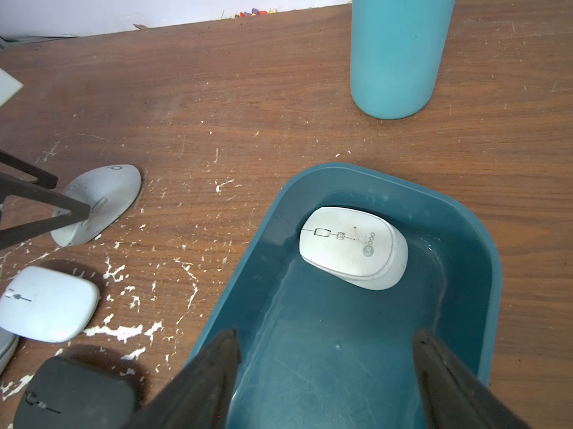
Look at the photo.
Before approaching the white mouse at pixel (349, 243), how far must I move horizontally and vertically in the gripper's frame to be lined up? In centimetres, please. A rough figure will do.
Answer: Right 2 centimetres and down 3 centimetres
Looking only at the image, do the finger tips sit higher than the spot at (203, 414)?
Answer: Yes
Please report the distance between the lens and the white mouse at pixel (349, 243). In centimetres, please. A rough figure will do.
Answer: 20 centimetres
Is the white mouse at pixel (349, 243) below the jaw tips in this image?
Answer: No
